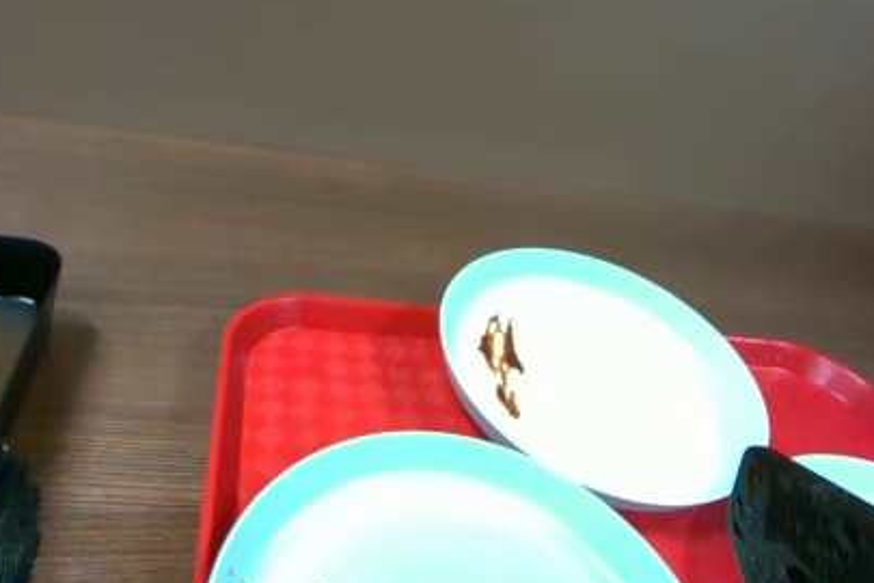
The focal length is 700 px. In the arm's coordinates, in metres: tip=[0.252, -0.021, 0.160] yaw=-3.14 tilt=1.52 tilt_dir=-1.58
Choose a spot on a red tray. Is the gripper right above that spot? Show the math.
Red tray: pixel (331, 368)
Going straight down, the gripper lands: below the picture
Error right in the picture ≈ 0.004 m
Error up in the picture ≈ 0.226 m
Picture right, in the arm's axes = (cos(yaw), sin(yaw)) = (cos(-3.14), sin(-3.14)) = (-1.000, -0.002)
Picture up, in the arm's axes = (-sin(yaw), cos(yaw)) = (0.002, -1.000)
Move = error right · picture right + error up · picture up = 0.004 · (-1.000, -0.002) + 0.226 · (0.002, -1.000) = (-0.004, -0.226) m
Target = tip + move = (0.252, -0.021) + (-0.004, -0.226) = (0.248, -0.247) m
Distance to move = √((-0.004)² + (-0.226)²) = 0.226 m
Lined up (within 0.02 m)? 0.226 ≥ 0.02, so no
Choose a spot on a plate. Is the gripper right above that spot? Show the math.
Plate: pixel (417, 527)
Going straight down, the gripper lands: below the picture
Error right in the picture ≈ 0.047 m
Error up in the picture ≈ 0.130 m
Picture right, in the arm's axes = (cos(yaw), sin(yaw)) = (cos(-3.14), sin(-3.14)) = (-1.000, -0.002)
Picture up, in the arm's axes = (-sin(yaw), cos(yaw)) = (0.002, -1.000)
Move = error right · picture right + error up · picture up = 0.047 · (-1.000, -0.002) + 0.130 · (0.002, -1.000) = (-0.047, -0.130) m
Target = tip + move = (0.252, -0.021) + (-0.047, -0.130) = (0.205, -0.151) m
Distance to move = √((-0.047)² + (-0.130)²) = 0.138 m
Lined up (within 0.02 m)? 0.138 ≥ 0.02, so no
